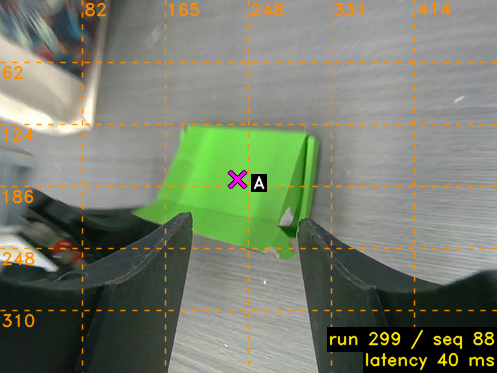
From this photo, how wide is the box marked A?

13.0 centimetres

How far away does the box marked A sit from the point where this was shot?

24.8 centimetres

